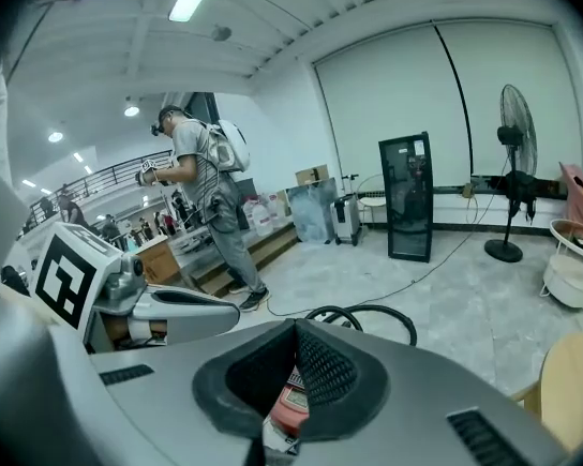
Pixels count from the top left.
### camera to the black cabinet at column 408, row 196 distance pls
Measure in centimetres.
About 113.6 cm.

### Can you tell me which is farther away, the black hose at column 377, row 309 or the spot at pixel column 362, row 141?
The spot at pixel column 362, row 141.

### As seen in the photo, which lies farther from the camera: the spot at pixel column 443, row 264 or the spot at pixel column 293, row 140?
The spot at pixel column 293, row 140.

